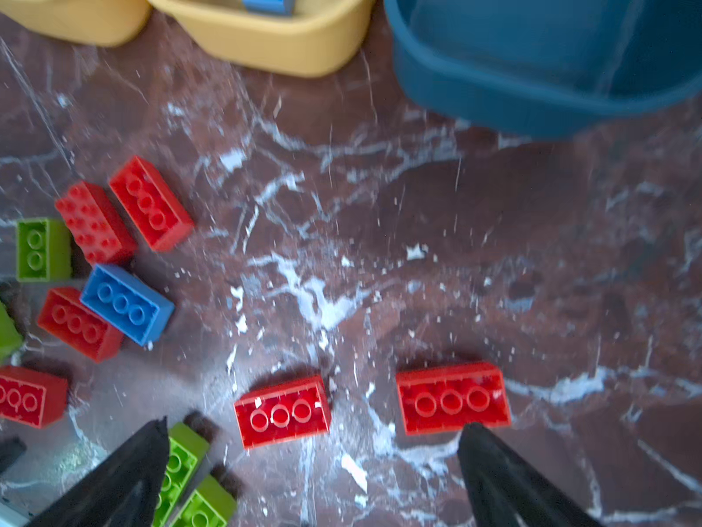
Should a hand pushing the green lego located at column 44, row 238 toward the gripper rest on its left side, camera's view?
yes
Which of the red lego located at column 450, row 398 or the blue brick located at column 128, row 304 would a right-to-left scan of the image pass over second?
the blue brick
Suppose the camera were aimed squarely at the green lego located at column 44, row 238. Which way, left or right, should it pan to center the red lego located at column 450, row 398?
right
